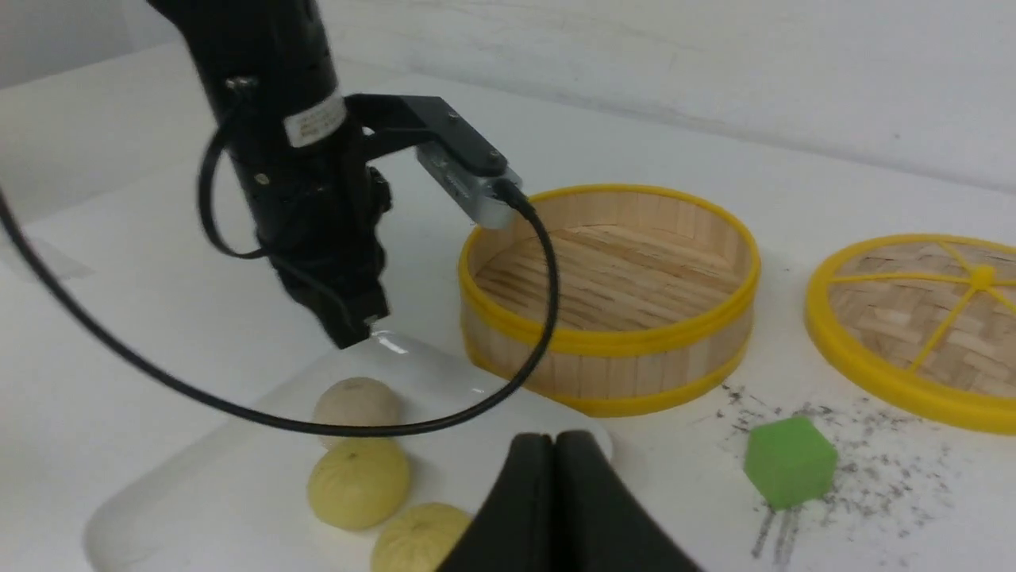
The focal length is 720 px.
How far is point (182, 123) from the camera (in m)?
0.892
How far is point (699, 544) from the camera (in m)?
0.362
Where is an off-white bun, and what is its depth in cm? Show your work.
Location: (358, 402)
Opposite edges: (318, 401), (399, 401)
Apparent size = 399 - 318 = 81 px
Real size ≈ 4.7 cm
Distance from the camera = focal length × real size / apparent size = 720 × 4.7 / 81 = 41.8 cm
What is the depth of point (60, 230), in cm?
69.1
